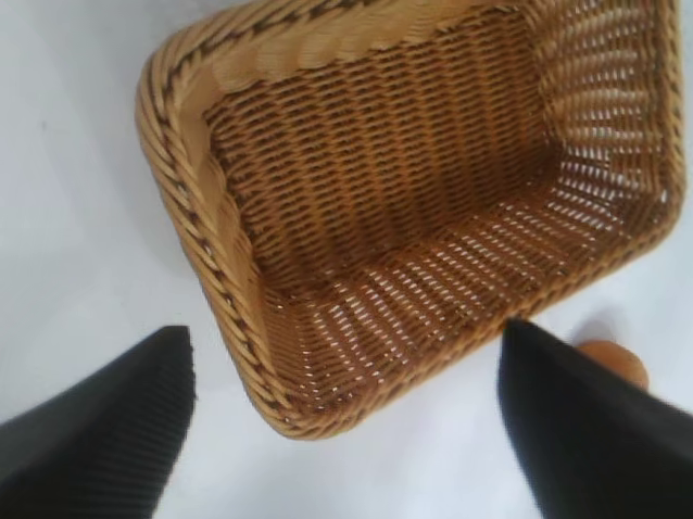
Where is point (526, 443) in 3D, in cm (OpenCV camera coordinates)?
(3.5, 3.6, 11.1)

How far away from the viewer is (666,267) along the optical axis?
504 millimetres

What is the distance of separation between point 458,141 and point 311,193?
10.1 cm

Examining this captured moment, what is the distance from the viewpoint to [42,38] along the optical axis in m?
0.253

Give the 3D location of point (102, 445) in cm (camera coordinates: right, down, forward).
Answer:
(-3.5, 2.7, 8.3)

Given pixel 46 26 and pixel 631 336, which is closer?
pixel 46 26

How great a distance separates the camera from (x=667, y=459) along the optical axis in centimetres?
6.6

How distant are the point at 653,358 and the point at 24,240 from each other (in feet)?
1.735

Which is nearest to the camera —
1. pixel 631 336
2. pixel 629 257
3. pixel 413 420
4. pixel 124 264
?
pixel 124 264

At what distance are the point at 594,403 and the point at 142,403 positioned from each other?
73 millimetres

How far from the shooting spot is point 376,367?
282 mm

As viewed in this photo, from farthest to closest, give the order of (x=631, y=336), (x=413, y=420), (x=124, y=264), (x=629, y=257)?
(x=631, y=336) → (x=413, y=420) → (x=629, y=257) → (x=124, y=264)

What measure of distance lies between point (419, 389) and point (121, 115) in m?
0.274

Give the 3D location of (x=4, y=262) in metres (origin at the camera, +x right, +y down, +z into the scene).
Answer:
(-0.161, 0.001, 0.269)

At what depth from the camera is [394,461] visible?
1.405 ft

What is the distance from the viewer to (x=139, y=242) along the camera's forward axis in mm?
294

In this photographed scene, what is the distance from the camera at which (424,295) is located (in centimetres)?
32.0

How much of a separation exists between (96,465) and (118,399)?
0.035ft

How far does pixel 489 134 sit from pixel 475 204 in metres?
0.046

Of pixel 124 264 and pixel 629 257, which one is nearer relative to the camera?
pixel 124 264

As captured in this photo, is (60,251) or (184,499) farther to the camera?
(184,499)

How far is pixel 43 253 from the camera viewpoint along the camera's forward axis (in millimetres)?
275

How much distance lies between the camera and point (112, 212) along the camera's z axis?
0.284m
